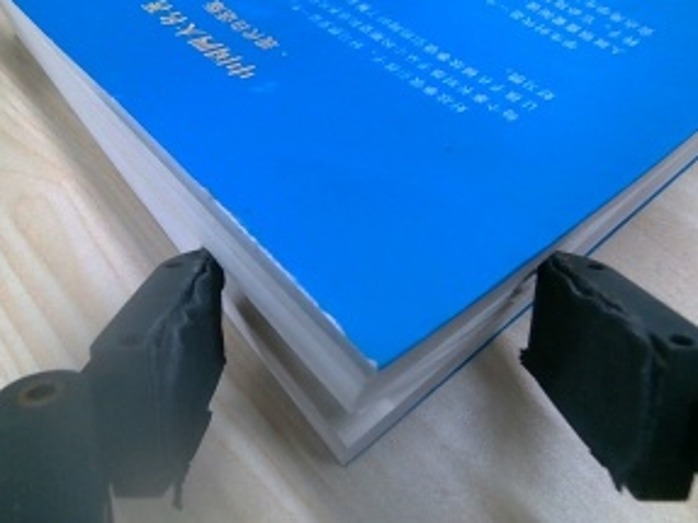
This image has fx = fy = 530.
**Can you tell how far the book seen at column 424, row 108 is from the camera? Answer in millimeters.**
87 mm or so.

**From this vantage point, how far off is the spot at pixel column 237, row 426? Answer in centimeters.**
Approximately 11.1 cm.

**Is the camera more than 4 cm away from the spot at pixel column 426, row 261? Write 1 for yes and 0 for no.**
1

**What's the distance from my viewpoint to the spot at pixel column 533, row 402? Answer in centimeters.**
Somewhere near 11.5 cm.

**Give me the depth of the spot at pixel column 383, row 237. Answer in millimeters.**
The depth is 71 mm.

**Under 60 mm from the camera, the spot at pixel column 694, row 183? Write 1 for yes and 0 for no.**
0

